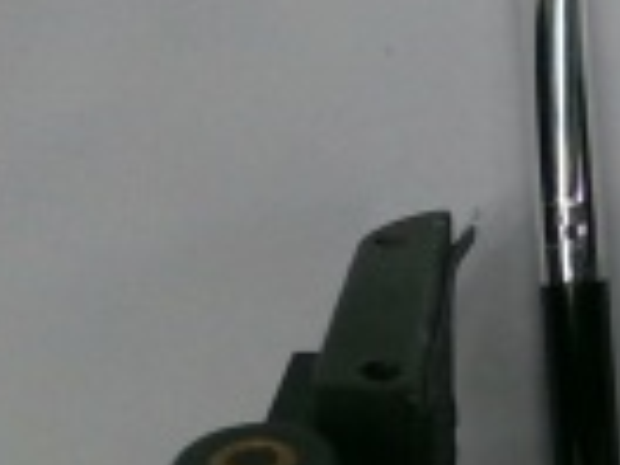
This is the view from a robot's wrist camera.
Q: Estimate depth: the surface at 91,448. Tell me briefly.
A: Looks like 12.7 centimeters.
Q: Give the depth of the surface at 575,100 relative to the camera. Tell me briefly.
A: Maybe 11.2 centimeters.
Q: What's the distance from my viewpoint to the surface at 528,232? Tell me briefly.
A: Looks like 11.3 centimeters.
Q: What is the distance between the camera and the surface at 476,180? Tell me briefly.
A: Depth: 11.5 centimeters.
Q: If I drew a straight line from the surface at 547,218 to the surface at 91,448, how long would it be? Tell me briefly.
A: Around 6.0 centimeters, point to point.
